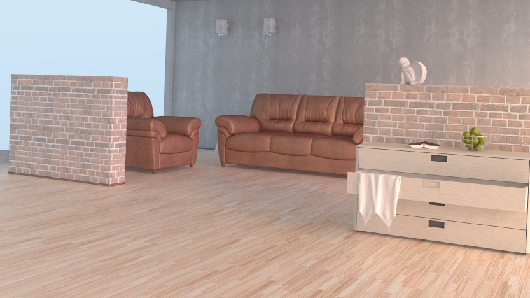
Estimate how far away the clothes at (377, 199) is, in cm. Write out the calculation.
Edges: (387, 174), (388, 228)
Real span ≈ 35.2 cm
Apparent span = √((388 - 387)² + (228 - 174)²) = 54 px
Focal length ≈ 560 px
Depth = focal length × real span / apparent span = 560 × 35.2 / 54 = 365.0 cm
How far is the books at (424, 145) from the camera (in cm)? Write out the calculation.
Edges: (409, 144), (439, 145)
Real span ≈ 20.7 cm
Apparent span = √((439 - 409)² + (145 - 144)²) = 30 px
Depth = focal length × real span / apparent span = 560 × 20.7 / 30 = 386.4 cm
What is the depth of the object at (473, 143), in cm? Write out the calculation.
Edges: (461, 141), (485, 141)
Real span ≈ 16.3 cm
Apparent span = 485 - 461 = 24 px
Depth = focal length × real span / apparent span = 560 × 16.3 / 24 = 380.3 cm
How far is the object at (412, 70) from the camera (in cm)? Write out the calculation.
Edges: (400, 70), (426, 70)
Real span ≈ 19.9 cm
Apparent span = 426 - 400 = 26 px
Depth = focal length × real span / apparent span = 560 × 19.9 / 26 = 428.6 cm
